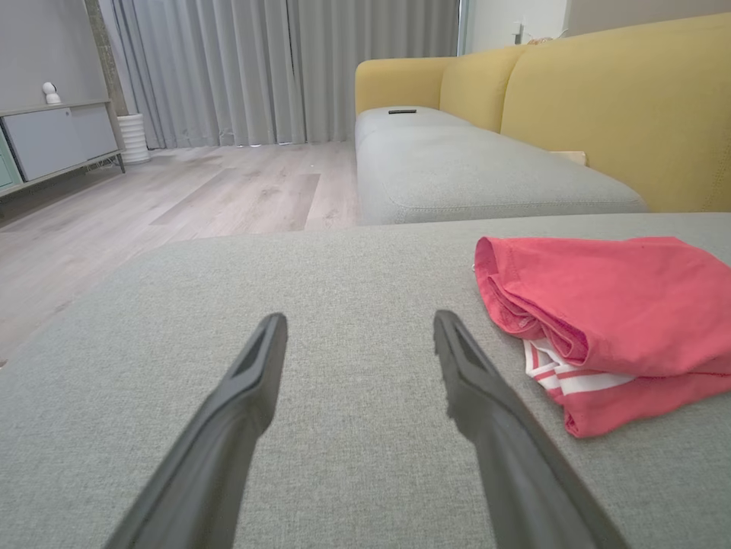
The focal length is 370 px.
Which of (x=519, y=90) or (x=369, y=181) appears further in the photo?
(x=519, y=90)

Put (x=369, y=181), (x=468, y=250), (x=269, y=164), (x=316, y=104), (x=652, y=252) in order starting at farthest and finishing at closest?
(x=316, y=104)
(x=269, y=164)
(x=369, y=181)
(x=468, y=250)
(x=652, y=252)

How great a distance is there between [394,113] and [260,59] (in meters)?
1.981

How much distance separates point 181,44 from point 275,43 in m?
0.848

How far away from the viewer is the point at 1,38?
205.4 centimetres

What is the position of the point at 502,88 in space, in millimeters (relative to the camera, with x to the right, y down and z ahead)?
(600, -815, 1654)

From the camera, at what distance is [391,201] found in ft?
2.598

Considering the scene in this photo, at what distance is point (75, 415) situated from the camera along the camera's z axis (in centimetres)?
23.7

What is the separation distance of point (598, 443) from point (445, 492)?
97mm

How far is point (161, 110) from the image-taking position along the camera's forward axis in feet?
11.737

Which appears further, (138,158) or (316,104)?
(316,104)

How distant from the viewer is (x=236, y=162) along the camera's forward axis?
2959mm

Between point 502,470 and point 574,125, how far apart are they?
4.218ft

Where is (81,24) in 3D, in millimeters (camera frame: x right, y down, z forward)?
(-2158, -1906, 2741)

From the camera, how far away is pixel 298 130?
373.0cm

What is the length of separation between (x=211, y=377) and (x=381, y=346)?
0.125 m

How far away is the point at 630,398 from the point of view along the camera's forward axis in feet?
0.720

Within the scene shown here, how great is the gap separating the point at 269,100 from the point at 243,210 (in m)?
2.216

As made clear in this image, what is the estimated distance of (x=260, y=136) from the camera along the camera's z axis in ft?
12.233

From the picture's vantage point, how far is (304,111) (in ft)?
12.000

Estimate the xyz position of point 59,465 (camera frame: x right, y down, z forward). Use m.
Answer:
(-0.183, 0.114, 0.206)

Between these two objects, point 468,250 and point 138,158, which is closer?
point 468,250

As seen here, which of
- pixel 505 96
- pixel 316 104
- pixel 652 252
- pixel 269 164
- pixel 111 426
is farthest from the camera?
pixel 316 104
